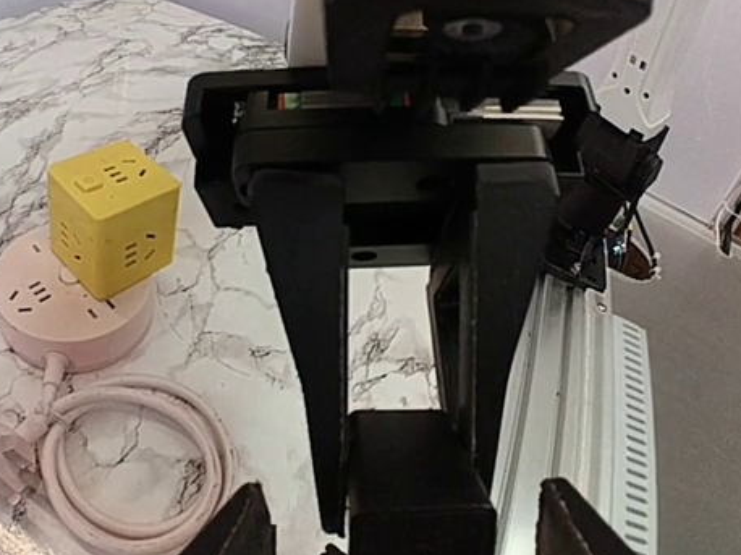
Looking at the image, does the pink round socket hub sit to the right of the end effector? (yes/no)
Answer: no
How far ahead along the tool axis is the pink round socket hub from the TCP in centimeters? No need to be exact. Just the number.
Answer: 15
